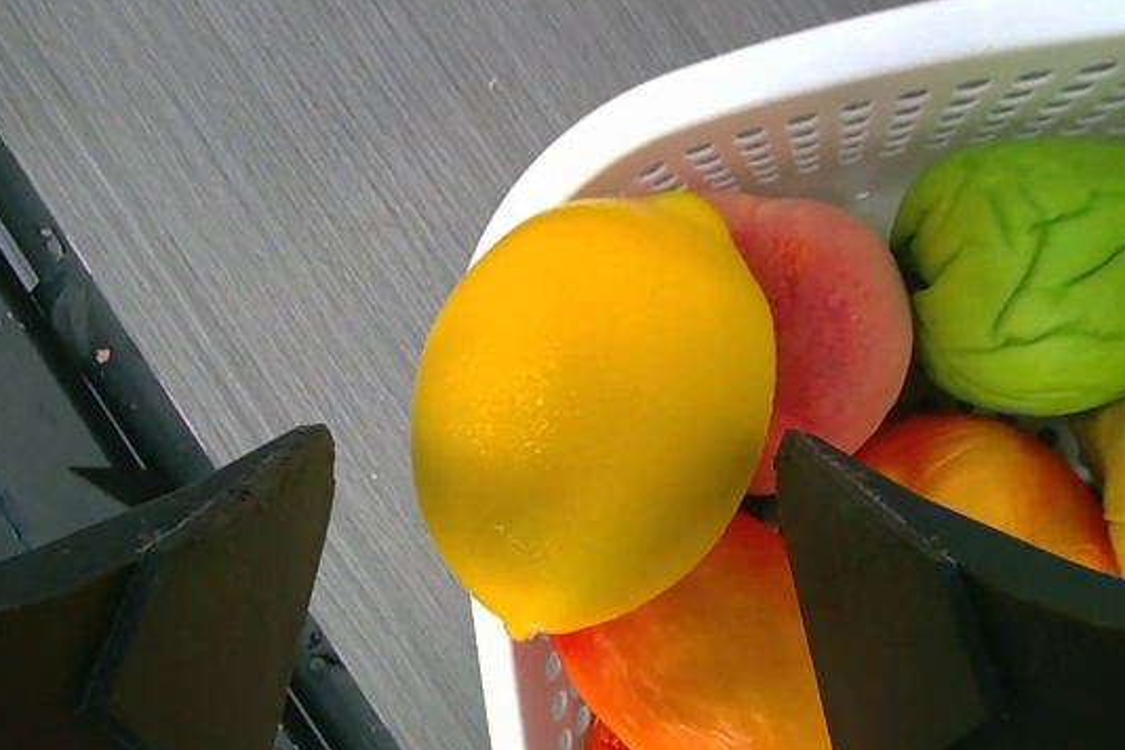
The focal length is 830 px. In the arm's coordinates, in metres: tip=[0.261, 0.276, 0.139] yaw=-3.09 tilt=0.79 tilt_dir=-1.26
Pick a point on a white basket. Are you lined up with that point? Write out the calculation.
White basket: pixel (816, 79)
Where the gripper would land, going straight down: (550, 450)
Gap right in the picture ≈ 0.045 m
Gap up in the picture ≈ 0.070 m
Picture right, in the arm's axes = (cos(yaw), sin(yaw)) = (cos(-3.09), sin(-3.09)) = (-0.999, -0.052)
Picture up, in the arm's axes = (-sin(yaw), cos(yaw)) = (0.052, -0.999)
Move = gap right · picture right + gap up · picture up = 0.045 · (-0.999, -0.052) + 0.070 · (0.052, -0.999) = (-0.041, -0.072) m
Target = tip + move = (0.261, 0.276) + (-0.041, -0.072) = (0.220, 0.204) m
Distance to move = √((-0.041)² + (-0.072)²) = 0.083 m
Lined up (within 0.02 m)? 0.083 ≥ 0.02, so no
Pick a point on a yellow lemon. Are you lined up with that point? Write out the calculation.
Yellow lemon: pixel (595, 405)
Where the gripper would land, going straight down: (550, 450)
Gap right in the picture ≈ 0.011 m
Gap up in the picture ≈ 0.010 m
Picture right, in the arm's axes = (cos(yaw), sin(yaw)) = (cos(-3.09), sin(-3.09)) = (-0.999, -0.052)
Picture up, in the arm's axes = (-sin(yaw), cos(yaw)) = (0.052, -0.999)
Move = gap right · picture right + gap up · picture up = 0.011 · (-0.999, -0.052) + 0.010 · (0.052, -0.999) = (-0.010, -0.011) m
Target = tip + move = (0.261, 0.276) + (-0.010, -0.011) = (0.251, 0.265) m
Distance to move = √((-0.010)² + (-0.011)²) = 0.015 m
Lined up (within 0.02 m)? 0.015 < 0.02, so yes
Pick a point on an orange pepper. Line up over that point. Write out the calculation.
Orange pepper: pixel (755, 687)
Where the gripper would land, going straight down: (550, 450)
Gap right in the picture ≈ 0.038 m
Gap up in the picture ≈ -0.047 m
Picture right, in the arm's axes = (cos(yaw), sin(yaw)) = (cos(-3.09), sin(-3.09)) = (-0.999, -0.052)
Picture up, in the arm's axes = (-sin(yaw), cos(yaw)) = (0.052, -0.999)
Move = gap right · picture right + gap up · picture up = 0.038 · (-0.999, -0.052) + (-0.047) · (0.052, -0.999) = (-0.040, 0.045) m
Target = tip + move = (0.261, 0.276) + (-0.040, 0.045) = (0.221, 0.321) m
Distance to move = √((-0.040)² + 0.045²) = 0.060 m
Lined up already (within 0.02 m)? 0.060 ≥ 0.02, so no
